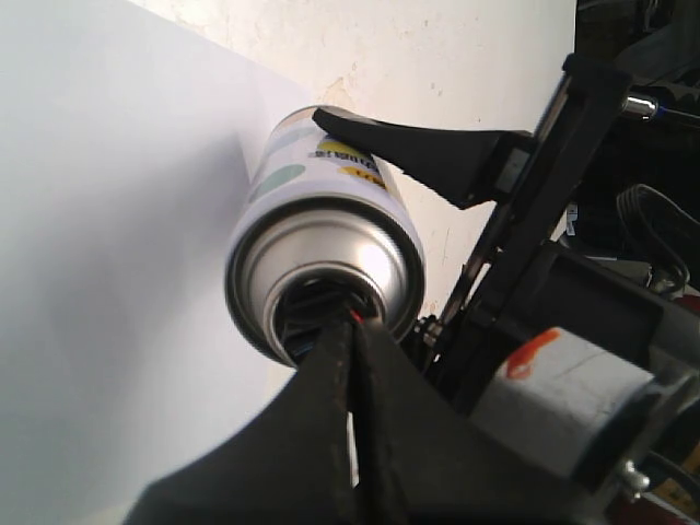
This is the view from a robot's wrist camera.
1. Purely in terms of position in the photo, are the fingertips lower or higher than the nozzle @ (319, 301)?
lower
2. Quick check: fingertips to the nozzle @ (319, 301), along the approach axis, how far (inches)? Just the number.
0.8
